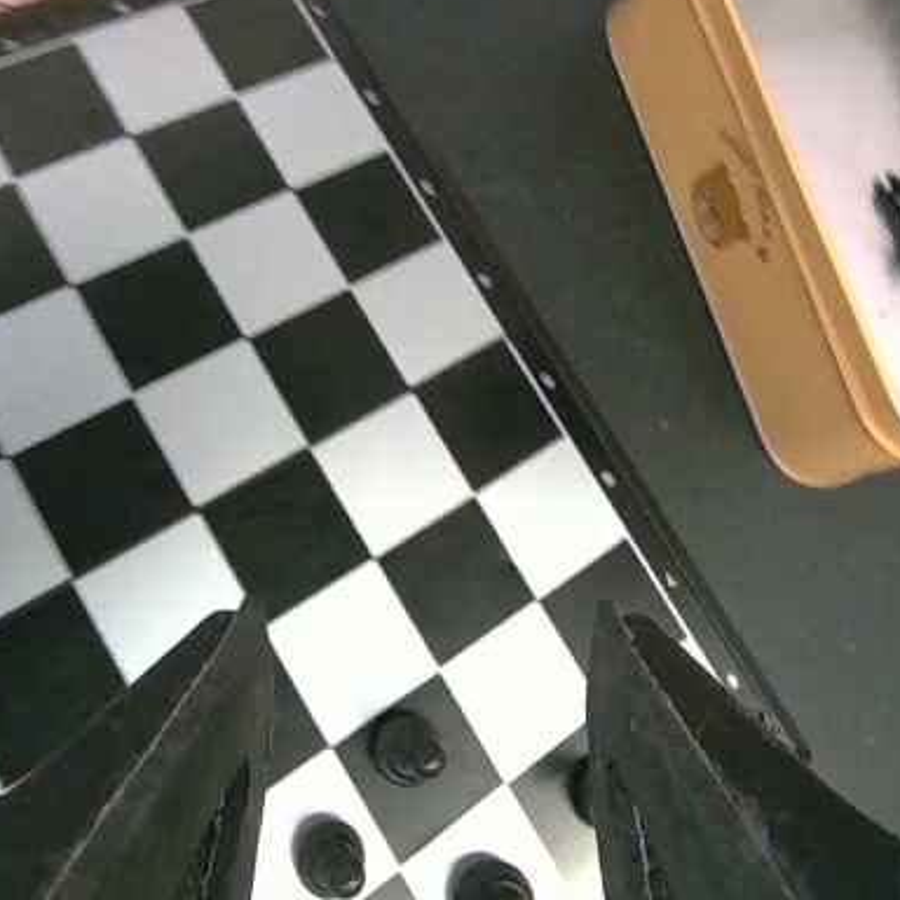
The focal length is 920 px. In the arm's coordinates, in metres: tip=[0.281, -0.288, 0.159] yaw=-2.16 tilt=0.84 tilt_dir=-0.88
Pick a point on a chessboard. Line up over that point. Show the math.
Chessboard: pixel (92, 324)
Going straight down, the gripper lands at: (267, 666)
Error right in the image ~ -0.048 m
Error up in the image ~ 0.080 m
Image right, in the arm's axes = (cos(yaw), sin(yaw)) = (cos(-2.16), sin(-2.16)) = (-0.556, -0.831)
Image up, in the arm's axes = (-sin(yaw), cos(yaw)) = (0.831, -0.556)
Move = error right * image right + error up * image up = -0.048 * (-0.556, -0.831) + 0.080 * (0.831, -0.556) = (0.093, -0.005) m
Target = tip + move = (0.281, -0.288) + (0.093, -0.005) = (0.374, -0.293) m
Distance to move = sqrt(0.093**2 + (-0.005)**2) = 0.093 m
Lined up before moving (within 0.02 m)? 0.093 >= 0.02, so no
